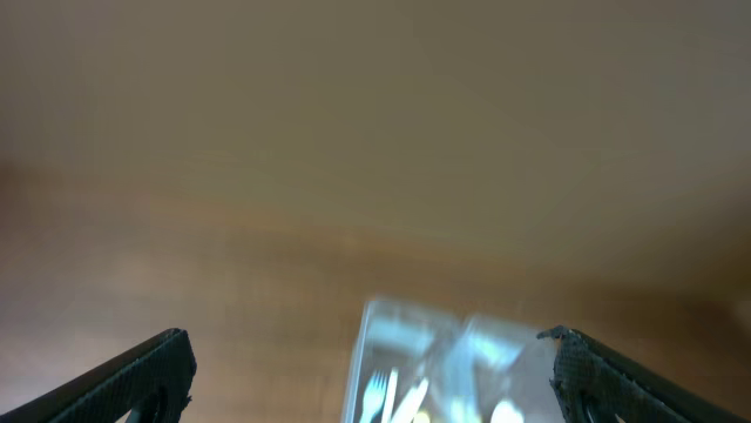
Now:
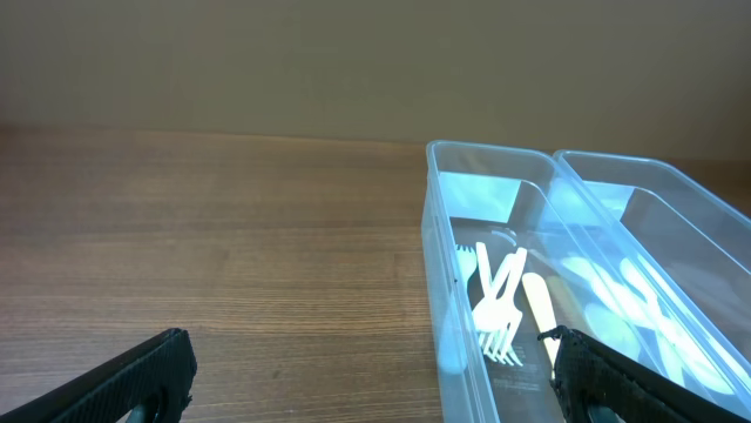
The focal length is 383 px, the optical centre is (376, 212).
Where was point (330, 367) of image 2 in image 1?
out of view
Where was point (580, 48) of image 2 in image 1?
[528, 196]
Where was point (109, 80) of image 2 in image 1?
[110, 150]
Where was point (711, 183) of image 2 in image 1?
[611, 315]
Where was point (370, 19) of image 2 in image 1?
[350, 147]
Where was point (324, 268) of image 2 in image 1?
[265, 389]
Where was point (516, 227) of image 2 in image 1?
[428, 360]
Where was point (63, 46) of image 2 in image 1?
[72, 120]
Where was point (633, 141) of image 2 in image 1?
[561, 263]
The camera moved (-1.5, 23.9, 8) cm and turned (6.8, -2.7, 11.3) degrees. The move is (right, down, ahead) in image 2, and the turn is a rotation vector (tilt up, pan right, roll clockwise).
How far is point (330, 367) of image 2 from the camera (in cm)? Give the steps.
In image 1: out of view, so can't triangulate
Depth by eye ≈ 27.8 cm
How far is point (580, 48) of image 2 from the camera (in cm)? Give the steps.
In image 1: (528, 196)
Lens distortion: small
With the camera's turn undone = (528, 196) rotated by (-6.8, 2.7, -11.3) degrees = (547, 210)
Parallax in y = 210 − 48 = 162 px
Pixels from centre = 210 − 212 = -2 px
Depth = (focal length × move down − pixels from centre × move ahead) / parallax = (383 × 23.9 − (-2) × 8) / 162 = (9153.7 − (-16)) / 162 = 9169.7 / 162 = 56.6 cm
